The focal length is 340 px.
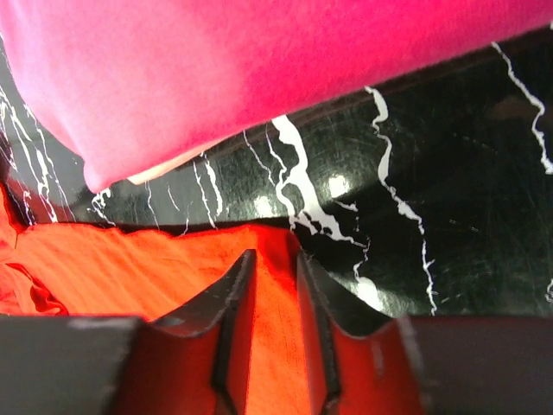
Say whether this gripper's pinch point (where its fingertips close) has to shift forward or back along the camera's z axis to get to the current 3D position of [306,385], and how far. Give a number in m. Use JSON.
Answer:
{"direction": "forward", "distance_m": 0.026}

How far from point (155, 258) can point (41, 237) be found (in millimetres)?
205

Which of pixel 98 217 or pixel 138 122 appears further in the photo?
pixel 98 217

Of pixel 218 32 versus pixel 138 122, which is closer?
pixel 218 32

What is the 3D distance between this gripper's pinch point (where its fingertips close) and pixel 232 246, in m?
0.028

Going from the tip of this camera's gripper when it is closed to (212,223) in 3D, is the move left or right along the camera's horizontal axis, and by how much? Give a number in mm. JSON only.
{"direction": "left", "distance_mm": 34}

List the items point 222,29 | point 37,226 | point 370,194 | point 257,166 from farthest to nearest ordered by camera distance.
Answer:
1. point 37,226
2. point 257,166
3. point 370,194
4. point 222,29

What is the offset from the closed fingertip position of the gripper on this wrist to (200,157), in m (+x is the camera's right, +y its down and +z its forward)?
(-0.039, -0.046, 0.021)

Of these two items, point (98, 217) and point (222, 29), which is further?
point (98, 217)

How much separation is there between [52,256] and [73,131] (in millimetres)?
283

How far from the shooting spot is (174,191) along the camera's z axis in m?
0.192

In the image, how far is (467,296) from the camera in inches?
4.55

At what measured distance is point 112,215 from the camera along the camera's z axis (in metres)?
0.246

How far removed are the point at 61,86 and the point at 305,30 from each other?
0.087m

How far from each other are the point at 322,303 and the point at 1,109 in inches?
14.10

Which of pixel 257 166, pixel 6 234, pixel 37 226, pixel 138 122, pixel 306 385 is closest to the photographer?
pixel 138 122

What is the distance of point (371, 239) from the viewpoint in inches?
5.10

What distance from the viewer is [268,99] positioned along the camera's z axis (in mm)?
73

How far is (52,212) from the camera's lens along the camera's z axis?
1.032ft

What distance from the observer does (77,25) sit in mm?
92

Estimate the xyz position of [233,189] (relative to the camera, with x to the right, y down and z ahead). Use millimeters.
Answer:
(-22, -10, 164)

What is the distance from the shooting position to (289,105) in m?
0.074

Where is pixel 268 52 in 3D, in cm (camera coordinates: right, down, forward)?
(-0.2, -3.1, 6.6)

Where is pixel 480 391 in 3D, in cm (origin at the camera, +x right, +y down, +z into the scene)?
(1.8, 1.6, 3.0)

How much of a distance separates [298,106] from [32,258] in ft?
1.394

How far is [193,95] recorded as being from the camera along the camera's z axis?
8.0cm

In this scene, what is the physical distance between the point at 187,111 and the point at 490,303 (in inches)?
4.41
